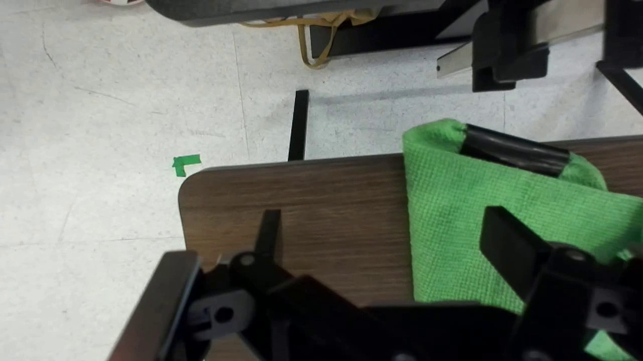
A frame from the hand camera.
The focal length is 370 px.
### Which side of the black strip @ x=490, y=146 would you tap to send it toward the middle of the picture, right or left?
right

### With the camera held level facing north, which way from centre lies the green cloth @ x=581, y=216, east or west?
east

